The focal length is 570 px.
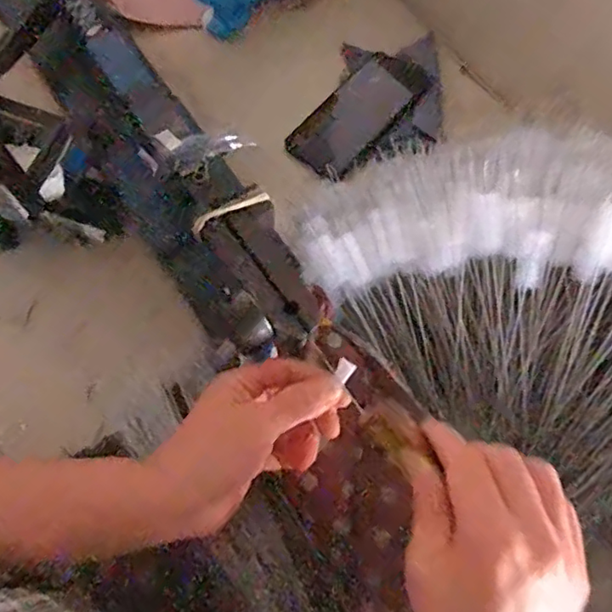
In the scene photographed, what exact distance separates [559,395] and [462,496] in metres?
0.21

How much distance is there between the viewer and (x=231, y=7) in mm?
647

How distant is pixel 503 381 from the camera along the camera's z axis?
18.24 inches

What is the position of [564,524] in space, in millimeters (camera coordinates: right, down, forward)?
(122, 102, 281)

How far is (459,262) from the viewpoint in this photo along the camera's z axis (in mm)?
420

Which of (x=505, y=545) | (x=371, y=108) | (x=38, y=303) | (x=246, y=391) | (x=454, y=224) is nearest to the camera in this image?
(x=505, y=545)

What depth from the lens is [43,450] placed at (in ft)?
1.63

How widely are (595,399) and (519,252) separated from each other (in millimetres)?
133

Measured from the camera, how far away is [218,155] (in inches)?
16.31

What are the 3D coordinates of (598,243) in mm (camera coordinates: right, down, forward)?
(193, -42, 375)

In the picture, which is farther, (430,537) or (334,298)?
(334,298)

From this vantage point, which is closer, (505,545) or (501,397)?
(505,545)

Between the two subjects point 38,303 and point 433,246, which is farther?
point 38,303

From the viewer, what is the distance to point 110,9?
25.51 inches

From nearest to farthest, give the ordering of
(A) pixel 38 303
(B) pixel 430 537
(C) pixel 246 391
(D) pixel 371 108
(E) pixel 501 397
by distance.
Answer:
1. (B) pixel 430 537
2. (C) pixel 246 391
3. (E) pixel 501 397
4. (A) pixel 38 303
5. (D) pixel 371 108

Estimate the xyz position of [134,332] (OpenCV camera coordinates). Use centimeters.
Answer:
(-15.8, 2.3, 53.2)

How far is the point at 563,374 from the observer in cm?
43.8

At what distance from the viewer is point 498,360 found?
0.46m

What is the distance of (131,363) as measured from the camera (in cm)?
52.5

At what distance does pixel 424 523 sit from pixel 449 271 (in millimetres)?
198

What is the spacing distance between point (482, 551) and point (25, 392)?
416 mm

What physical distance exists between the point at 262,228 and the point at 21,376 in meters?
0.27

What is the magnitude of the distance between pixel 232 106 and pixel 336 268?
375 mm
